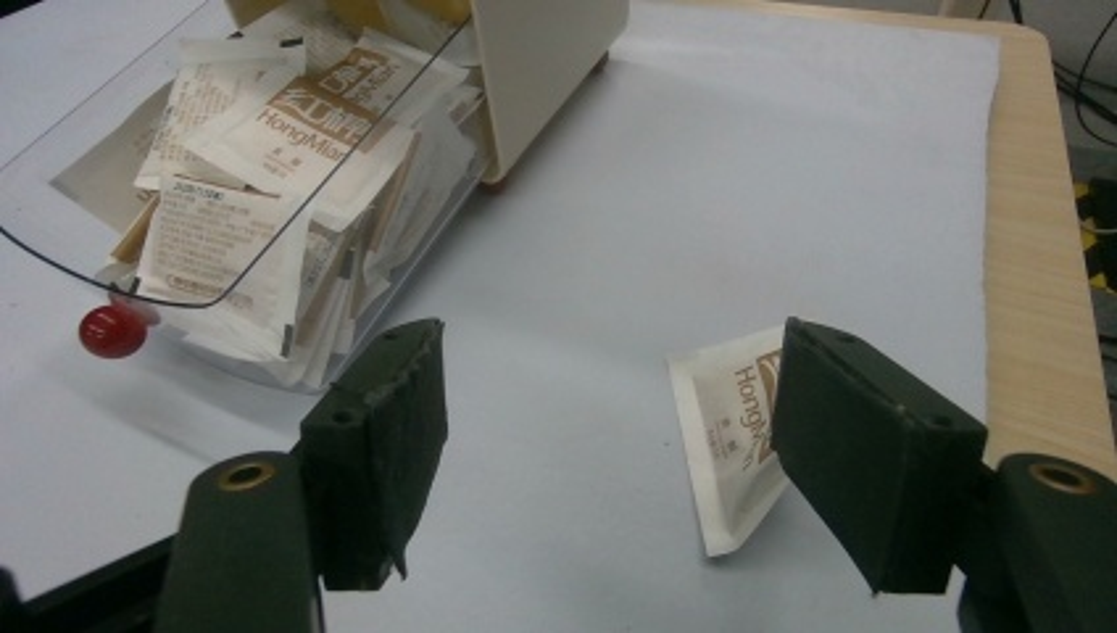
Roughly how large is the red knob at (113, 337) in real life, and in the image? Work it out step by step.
Physical span: about 1.7 cm
Edge pixels: (113, 304), (113, 357)
Span in the image = 357 - 304 = 53 px
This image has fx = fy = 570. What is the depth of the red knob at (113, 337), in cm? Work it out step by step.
Depth = focal length * physical span / span in the image = 570 * 1.7 / 53 = 18.3 cm
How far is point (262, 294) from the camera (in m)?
0.18
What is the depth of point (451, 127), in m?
0.21
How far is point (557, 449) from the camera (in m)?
0.18
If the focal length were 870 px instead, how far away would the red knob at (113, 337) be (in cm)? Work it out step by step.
Depth = focal length * physical span / span in the image = 870 * 1.7 / 53 = 27.9 cm
